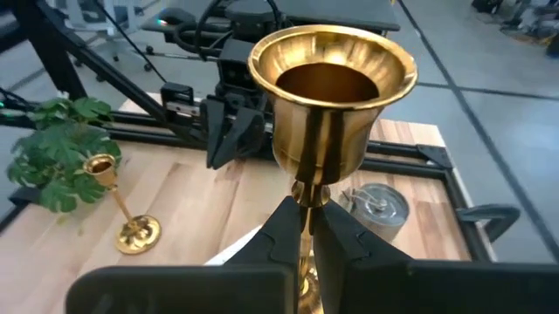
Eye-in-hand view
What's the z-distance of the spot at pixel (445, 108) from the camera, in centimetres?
About 230.7 cm.
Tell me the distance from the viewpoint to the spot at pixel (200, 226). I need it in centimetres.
I'd say 45.8 cm.
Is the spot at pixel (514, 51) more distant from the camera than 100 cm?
yep
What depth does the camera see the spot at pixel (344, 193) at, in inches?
Estimated at 16.7 in.
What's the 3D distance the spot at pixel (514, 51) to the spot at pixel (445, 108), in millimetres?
Close to 1798 mm.
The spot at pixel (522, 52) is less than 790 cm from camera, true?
yep
